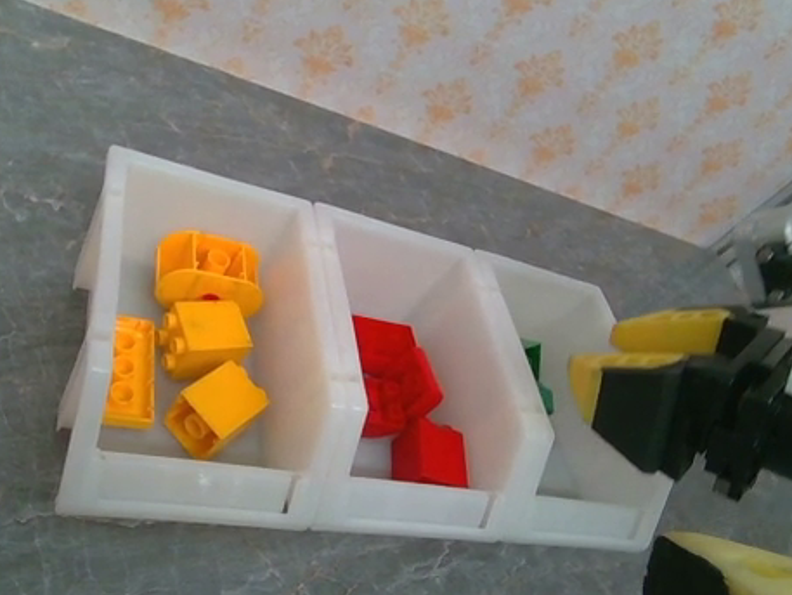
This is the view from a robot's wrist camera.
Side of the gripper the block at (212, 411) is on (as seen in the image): left
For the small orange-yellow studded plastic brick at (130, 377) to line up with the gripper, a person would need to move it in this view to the right.
